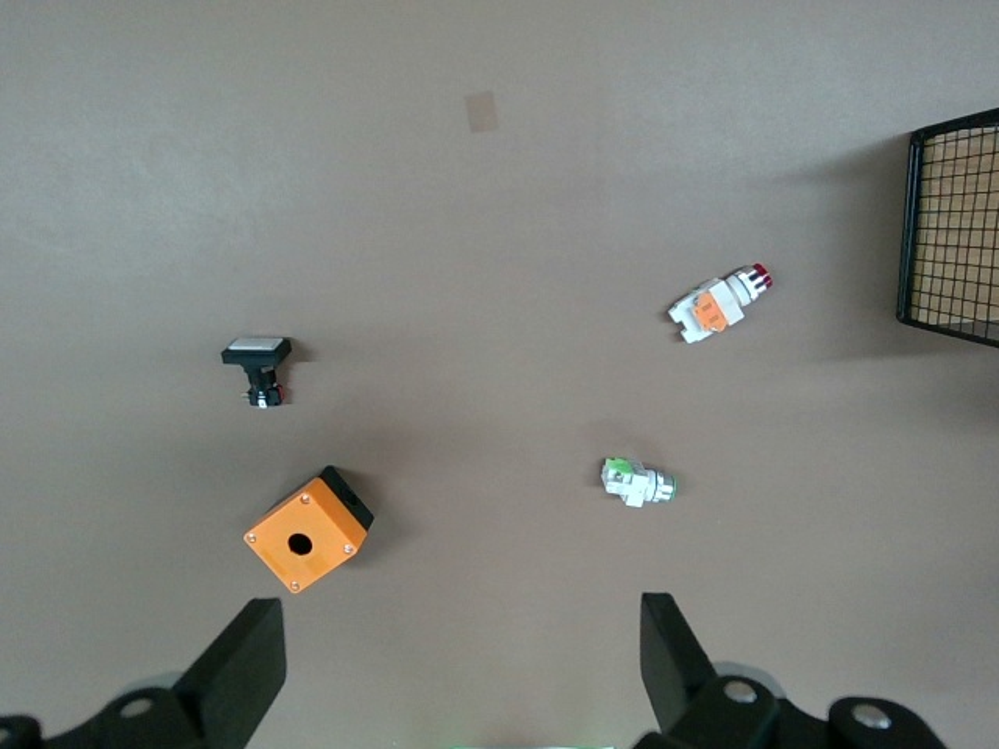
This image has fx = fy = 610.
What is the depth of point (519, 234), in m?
0.511
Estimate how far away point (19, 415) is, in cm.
57.1
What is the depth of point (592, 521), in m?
0.579
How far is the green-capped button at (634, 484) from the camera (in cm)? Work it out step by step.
Physical size: about 6.8 cm
Endpoints: (602, 474), (673, 497)
Size in the image = sqrt((673 - 602)^2 + (497 - 474)^2) = 75 px
Distance from the camera = focal length * physical size / size in the image = 610 * 6.8 / 75 = 55.3 cm
